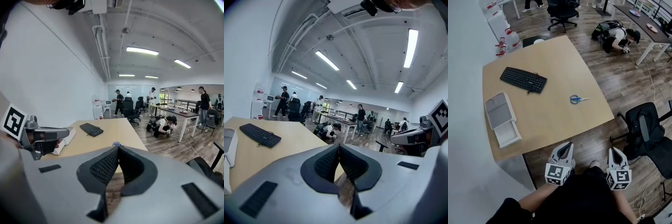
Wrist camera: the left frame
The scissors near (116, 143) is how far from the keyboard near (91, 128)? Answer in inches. 16.7 inches.
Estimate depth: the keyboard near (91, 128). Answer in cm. 83.6 centimetres.
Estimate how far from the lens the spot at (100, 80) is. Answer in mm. 3993 millimetres.
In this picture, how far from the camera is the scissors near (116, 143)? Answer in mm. 553 millimetres.
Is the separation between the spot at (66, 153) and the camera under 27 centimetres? Nope.
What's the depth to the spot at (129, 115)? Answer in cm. 247.7 centimetres.
